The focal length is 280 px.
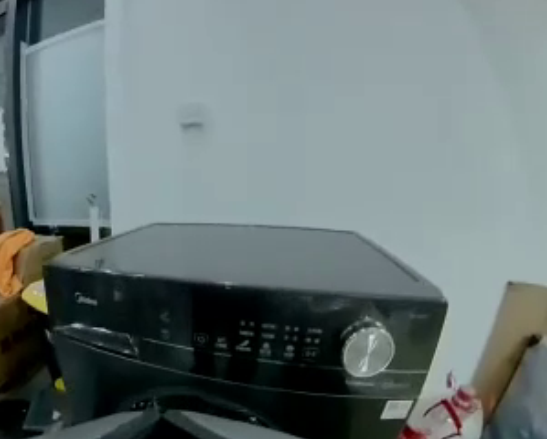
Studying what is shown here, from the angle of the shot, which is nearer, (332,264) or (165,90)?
(332,264)

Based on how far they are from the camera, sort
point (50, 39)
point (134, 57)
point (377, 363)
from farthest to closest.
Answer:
point (50, 39), point (134, 57), point (377, 363)

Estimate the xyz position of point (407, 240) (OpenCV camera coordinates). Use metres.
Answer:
(0.503, 0.064, 1.085)

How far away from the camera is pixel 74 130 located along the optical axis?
1.369m

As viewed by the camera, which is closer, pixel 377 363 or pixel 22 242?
pixel 377 363

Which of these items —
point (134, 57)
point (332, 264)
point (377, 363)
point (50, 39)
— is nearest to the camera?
point (377, 363)

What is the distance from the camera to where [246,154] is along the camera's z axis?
1052mm

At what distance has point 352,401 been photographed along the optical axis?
0.330m

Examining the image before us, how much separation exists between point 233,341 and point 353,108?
3.135 ft

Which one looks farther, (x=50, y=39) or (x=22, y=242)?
(x=50, y=39)

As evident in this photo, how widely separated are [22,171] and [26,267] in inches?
33.49

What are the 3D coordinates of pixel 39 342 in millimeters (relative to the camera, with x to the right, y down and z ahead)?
(-1163, 609, 966)

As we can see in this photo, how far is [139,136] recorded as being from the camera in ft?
3.428

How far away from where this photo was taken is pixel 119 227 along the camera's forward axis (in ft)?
3.539

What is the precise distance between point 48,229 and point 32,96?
0.935 metres

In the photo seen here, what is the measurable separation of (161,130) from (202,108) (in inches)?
7.07

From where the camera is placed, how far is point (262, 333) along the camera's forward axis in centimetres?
31.9

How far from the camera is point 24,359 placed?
853mm

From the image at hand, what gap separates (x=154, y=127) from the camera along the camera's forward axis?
1042 millimetres

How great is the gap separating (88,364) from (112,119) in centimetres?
102.4

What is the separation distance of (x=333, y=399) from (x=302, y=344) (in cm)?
9.5

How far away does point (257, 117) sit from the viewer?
104.0 cm

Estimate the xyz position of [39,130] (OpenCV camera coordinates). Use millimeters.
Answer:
(-1418, -670, 1365)
